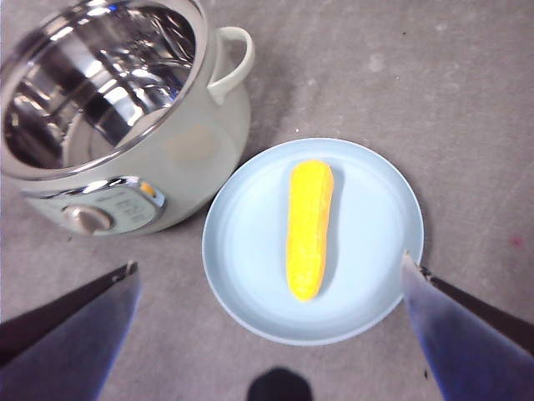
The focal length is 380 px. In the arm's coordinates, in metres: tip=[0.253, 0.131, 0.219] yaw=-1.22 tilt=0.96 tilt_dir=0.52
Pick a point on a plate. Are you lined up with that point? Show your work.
Plate: pixel (375, 210)
Where the gripper would land, going straight down: (330, 367)
Offset right in the picture: about 0.053 m
Offset up in the picture: about 0.132 m
Picture right, in the arm's axes = (cos(yaw), sin(yaw)) = (cos(-1.22), sin(-1.22)) = (0.344, -0.939)
Picture up, in the arm's axes = (-sin(yaw), cos(yaw)) = (0.939, 0.344)
Move = offset right * picture right + offset up * picture up = 0.053 * (0.344, -0.939) + 0.132 * (0.939, 0.344) = (0.142, -0.004) m
Goal = tip + move = (0.253, 0.131) + (0.142, -0.004) = (0.395, 0.127) m
Distance to move = sqrt(0.142^2 + (-0.004)^2) = 0.142 m
Lined up (within 0.02 m)? 0.142 >= 0.02, so no
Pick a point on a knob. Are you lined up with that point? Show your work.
Knob: pixel (84, 219)
Where the gripper would land, going straight down: (330, 367)
Offset right in the picture: about -0.195 m
Offset up in the picture: about 0.110 m
Picture right, in the arm's axes = (cos(yaw), sin(yaw)) = (cos(-1.22), sin(-1.22)) = (0.344, -0.939)
Picture up, in the arm's axes = (-sin(yaw), cos(yaw)) = (0.939, 0.344)
Move = offset right * picture right + offset up * picture up = -0.195 * (0.344, -0.939) + 0.110 * (0.939, 0.344) = (0.036, 0.221) m
Goal = tip + move = (0.253, 0.131) + (0.036, 0.221) = (0.289, 0.352) m
Distance to move = sqrt(0.036^2 + 0.221^2) = 0.224 m
Lined up (within 0.02 m)? 0.224 >= 0.02, so no
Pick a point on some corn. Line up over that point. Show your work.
Corn: pixel (312, 179)
Where the gripper would land, going straight down: (330, 367)
Offset right in the picture: about -0.001 m
Offset up in the picture: about 0.152 m
Picture right, in the arm's axes = (cos(yaw), sin(yaw)) = (cos(-1.22), sin(-1.22)) = (0.344, -0.939)
Picture up, in the arm's axes = (-sin(yaw), cos(yaw)) = (0.939, 0.344)
Move = offset right * picture right + offset up * picture up = -0.001 * (0.344, -0.939) + 0.152 * (0.939, 0.344) = (0.142, 0.053) m
Goal = tip + move = (0.253, 0.131) + (0.142, 0.053) = (0.395, 0.184) m
Distance to move = sqrt(0.142^2 + 0.053^2) = 0.152 m
Lined up before moving (within 0.02 m)? 0.152 >= 0.02, so no
